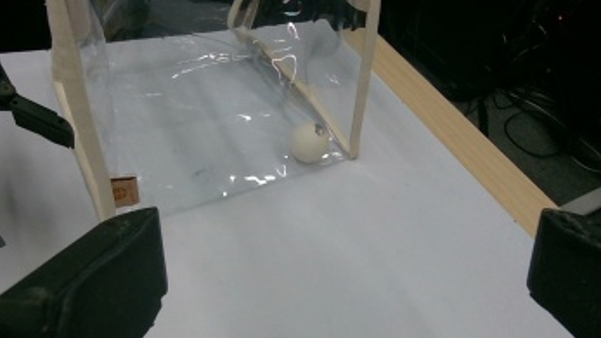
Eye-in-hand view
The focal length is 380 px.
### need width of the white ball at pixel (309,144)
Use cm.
3.6cm.

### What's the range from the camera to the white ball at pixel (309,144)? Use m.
0.367m.

